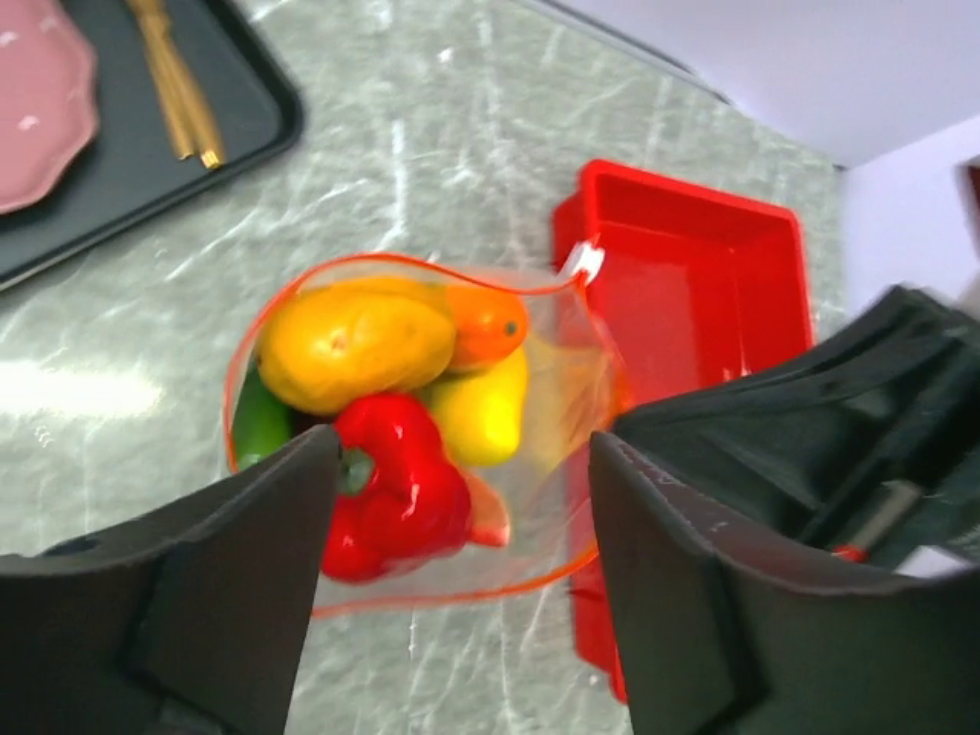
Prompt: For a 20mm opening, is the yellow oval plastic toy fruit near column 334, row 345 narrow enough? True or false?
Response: false

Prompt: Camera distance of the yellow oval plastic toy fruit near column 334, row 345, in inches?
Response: I'd estimate 9.5in.

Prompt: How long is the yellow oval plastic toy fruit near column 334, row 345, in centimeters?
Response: around 8.2cm

